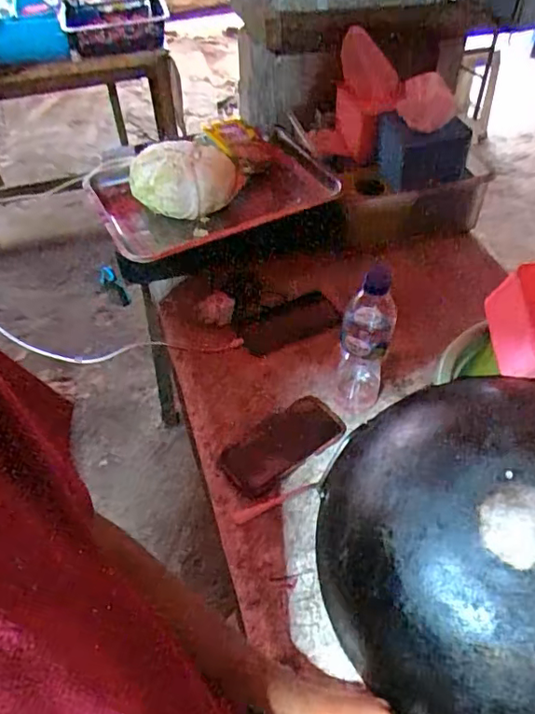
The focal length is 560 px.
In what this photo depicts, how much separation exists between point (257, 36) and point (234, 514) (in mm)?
924

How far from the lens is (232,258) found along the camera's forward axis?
0.909 m

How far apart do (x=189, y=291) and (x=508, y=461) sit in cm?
59.7

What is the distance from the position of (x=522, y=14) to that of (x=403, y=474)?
1.123 metres

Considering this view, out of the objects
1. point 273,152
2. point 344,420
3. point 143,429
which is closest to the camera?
point 344,420

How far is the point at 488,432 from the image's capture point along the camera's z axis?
21.73 inches

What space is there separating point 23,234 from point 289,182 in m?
2.002

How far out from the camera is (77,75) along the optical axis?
1.996m

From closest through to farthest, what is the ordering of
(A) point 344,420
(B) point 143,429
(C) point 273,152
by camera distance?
(A) point 344,420
(C) point 273,152
(B) point 143,429

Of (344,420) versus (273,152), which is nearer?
(344,420)

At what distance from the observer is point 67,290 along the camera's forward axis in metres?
2.337

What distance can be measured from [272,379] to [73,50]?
171.9 cm

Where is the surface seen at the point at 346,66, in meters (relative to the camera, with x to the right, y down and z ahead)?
(0.126, -0.465, 0.904)

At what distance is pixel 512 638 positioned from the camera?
474mm

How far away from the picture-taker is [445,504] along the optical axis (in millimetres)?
528

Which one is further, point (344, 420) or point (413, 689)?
point (344, 420)

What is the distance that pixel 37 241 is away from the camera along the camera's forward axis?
8.074 feet

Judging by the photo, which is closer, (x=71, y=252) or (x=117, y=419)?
(x=117, y=419)

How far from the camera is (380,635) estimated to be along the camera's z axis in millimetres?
536

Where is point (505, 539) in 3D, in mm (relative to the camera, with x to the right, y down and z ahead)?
(211, 161, 500)

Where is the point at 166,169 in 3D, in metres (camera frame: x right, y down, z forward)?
(-0.162, -0.301, 0.905)

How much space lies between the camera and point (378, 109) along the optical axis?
0.950 meters

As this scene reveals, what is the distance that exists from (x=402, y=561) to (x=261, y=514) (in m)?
0.212
